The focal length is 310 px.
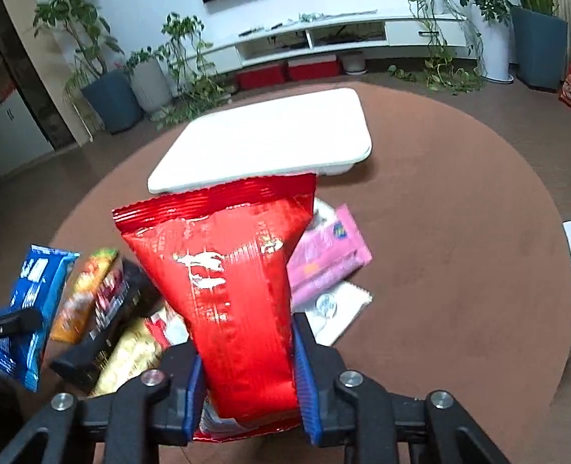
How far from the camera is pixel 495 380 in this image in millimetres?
138

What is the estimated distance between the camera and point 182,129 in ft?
1.78

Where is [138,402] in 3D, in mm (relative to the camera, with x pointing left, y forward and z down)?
(35, 61, 42)

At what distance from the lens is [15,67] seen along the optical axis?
177.1cm

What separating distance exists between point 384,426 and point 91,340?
21.8 centimetres

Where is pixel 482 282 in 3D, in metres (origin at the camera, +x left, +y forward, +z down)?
(-0.144, 0.188, 0.035)

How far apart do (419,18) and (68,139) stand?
3223 millimetres

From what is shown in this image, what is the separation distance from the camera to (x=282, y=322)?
3.68 inches

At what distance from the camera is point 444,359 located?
15.9cm

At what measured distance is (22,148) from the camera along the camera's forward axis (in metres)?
2.50

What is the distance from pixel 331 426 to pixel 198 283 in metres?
0.06

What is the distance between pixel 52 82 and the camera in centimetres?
194.1

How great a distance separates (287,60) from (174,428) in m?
2.25

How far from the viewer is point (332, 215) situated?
23.2cm

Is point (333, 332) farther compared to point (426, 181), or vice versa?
point (426, 181)

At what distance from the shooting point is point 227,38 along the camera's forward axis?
6.122 feet

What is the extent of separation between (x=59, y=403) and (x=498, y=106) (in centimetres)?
189.7

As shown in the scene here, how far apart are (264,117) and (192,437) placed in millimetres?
422

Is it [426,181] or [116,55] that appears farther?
[116,55]

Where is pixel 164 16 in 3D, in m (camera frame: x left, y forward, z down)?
(0.854, 1.770, -1.649)

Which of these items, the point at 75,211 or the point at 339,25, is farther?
the point at 339,25

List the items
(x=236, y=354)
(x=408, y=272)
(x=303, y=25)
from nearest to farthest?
1. (x=236, y=354)
2. (x=408, y=272)
3. (x=303, y=25)

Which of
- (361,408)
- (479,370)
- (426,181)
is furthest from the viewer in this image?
(426,181)
